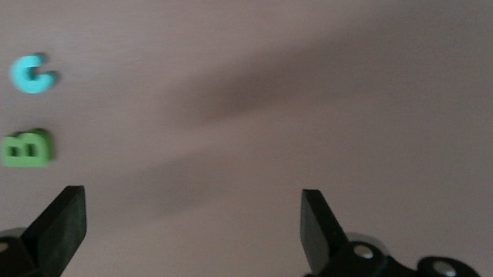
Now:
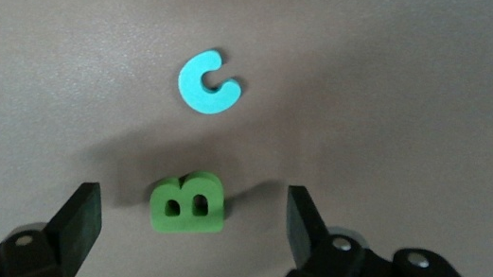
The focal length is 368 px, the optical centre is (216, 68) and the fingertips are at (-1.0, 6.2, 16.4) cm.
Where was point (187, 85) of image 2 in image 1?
[15, 76]
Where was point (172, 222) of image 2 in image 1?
[15, 160]
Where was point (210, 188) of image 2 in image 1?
[39, 139]
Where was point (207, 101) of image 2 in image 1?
[28, 85]
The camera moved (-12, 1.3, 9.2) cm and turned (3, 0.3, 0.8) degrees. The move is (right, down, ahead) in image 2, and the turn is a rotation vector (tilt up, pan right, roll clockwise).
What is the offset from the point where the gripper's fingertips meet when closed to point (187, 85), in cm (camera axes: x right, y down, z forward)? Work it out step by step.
In image 1: (15, 76)
Lens distortion: small
With the camera's turn undone = (15, 76) rotated by (-3, -0.3, -0.8) degrees = (12, 98)
Disparity in x = 12 − 187 = -175 px
Pixels from centre = 12 − 216 = -204 px
Depth = (focal length × move right − pixels from centre × move ahead) ÷ disparity = (368 × (-12) − (-204) × 9.2) ÷ (-175) = (-4416 − (-1876.8)) ÷ (-175) = -2539.2 ÷ (-175) = 14.5 cm
Right of the camera = (x − centre x) × depth ÷ focal length = (187 − 216) × 14.5 ÷ 368 = -1.1 cm
Down from the camera = (y − centre y) × depth ÷ focal length = (85 − 68) × 14.5 ÷ 368 = 0.7 cm
From the fingertips = (right, down, depth) − fingertips = (-1.1, 0.7, 14.5) − (-1.0, 6.2, 16.4) = (-0.1, -5.5, -1.9) cm
Is that point where the fingertips would close? no
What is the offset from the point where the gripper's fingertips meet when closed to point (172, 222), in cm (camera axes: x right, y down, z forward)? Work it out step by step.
In image 1: (15, 160)
Lens distortion: small
With the camera's turn undone = (15, 160) rotated by (-3, -0.3, -0.8) degrees = (11, 184)
Disparity in x = 11 − 172 = -161 px
Pixels from centre = 11 − 216 = -205 px
Depth = (focal length × move right − pixels from centre × move ahead) ÷ disparity = (368 × (-12) − (-205) × 9.2) ÷ (-161) = (-4416 − (-1886)) ÷ (-161) = -2530 ÷ (-161) = 15.7 cm
Right of the camera = (x − centre x) × depth ÷ focal length = (172 − 216) × 15.7 ÷ 368 = -1.9 cm
Down from the camera = (y − centre y) × depth ÷ focal length = (222 − 68) × 15.7 ÷ 368 = 6.6 cm
From the fingertips = (right, down, depth) − fingertips = (-1.9, 6.6, 15.7) − (-1.0, 6.2, 16.4) = (-0.9, 0.4, -0.7) cm
Is that point where the fingertips would close? yes
